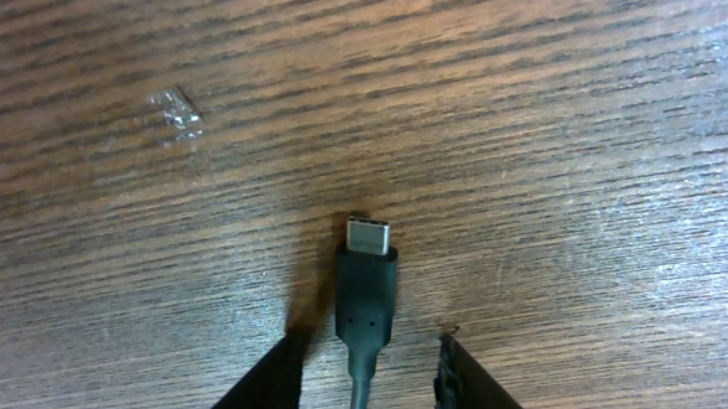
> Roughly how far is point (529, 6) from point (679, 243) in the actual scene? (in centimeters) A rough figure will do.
6cm
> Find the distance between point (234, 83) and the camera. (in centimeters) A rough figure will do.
7cm
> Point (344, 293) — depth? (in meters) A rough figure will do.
0.08m
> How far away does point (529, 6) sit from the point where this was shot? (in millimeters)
63mm
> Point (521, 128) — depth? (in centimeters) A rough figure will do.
7cm
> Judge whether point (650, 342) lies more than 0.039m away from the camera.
Yes
